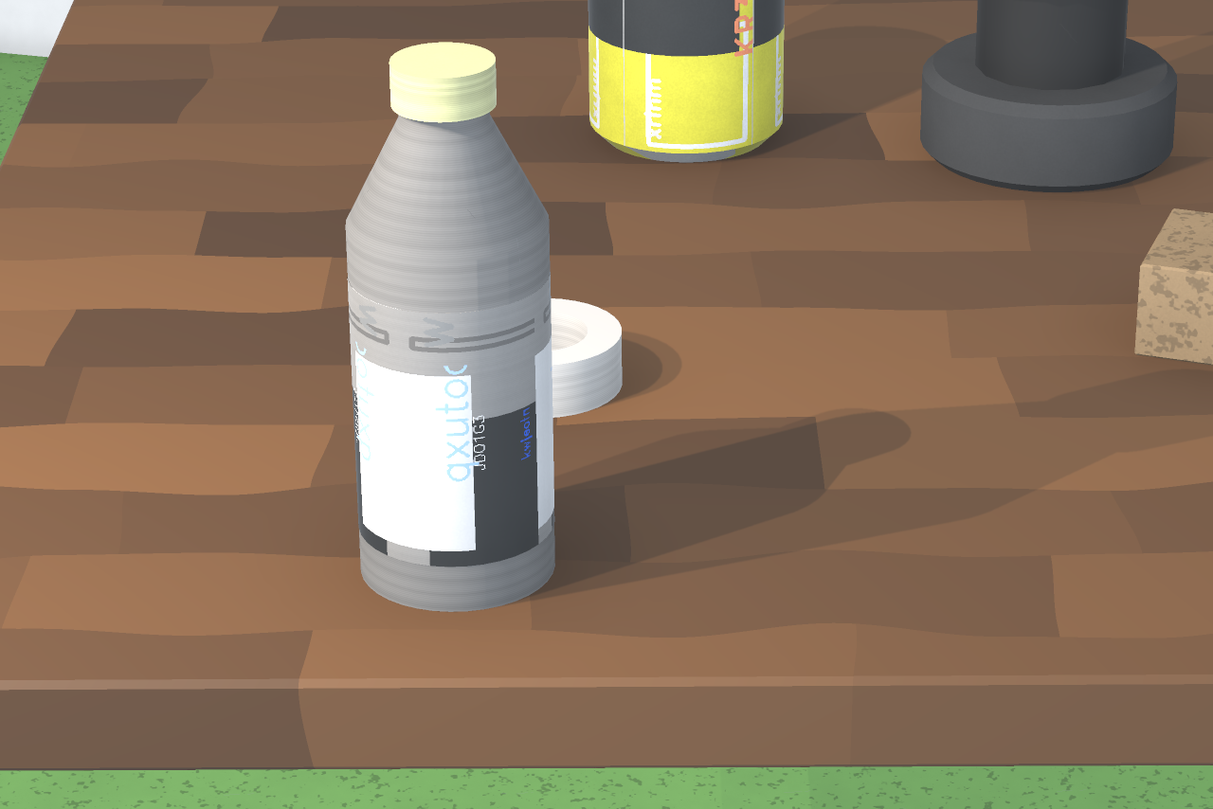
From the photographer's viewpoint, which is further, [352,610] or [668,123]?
[668,123]

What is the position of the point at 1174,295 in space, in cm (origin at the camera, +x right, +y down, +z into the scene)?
(19.0, -3.7, 116.0)

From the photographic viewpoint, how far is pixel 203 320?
1.207 meters

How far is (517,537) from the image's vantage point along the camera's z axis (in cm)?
101.4

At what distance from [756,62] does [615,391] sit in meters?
0.225

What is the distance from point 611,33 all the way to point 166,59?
22.5 centimetres

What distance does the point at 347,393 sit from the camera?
1153 millimetres

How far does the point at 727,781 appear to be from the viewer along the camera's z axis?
8.209ft

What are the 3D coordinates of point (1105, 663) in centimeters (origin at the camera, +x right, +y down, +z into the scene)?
(14.2, 7.4, 98.6)

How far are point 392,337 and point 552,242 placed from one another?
0.291 meters

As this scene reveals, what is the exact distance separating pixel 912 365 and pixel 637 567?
0.562ft

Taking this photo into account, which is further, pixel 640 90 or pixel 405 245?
pixel 640 90

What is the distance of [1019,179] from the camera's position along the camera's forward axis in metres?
1.304

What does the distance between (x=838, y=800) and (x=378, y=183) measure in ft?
5.099

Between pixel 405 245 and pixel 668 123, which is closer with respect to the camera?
pixel 405 245

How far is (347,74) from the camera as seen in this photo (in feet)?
4.697

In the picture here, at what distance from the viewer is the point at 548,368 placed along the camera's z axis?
100.7 cm

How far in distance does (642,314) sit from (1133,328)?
0.170m

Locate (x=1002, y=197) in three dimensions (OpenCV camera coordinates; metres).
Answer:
(0.149, -0.078, 1.304)

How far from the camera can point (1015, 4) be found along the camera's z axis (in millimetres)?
1298

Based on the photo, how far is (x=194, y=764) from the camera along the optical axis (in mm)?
992
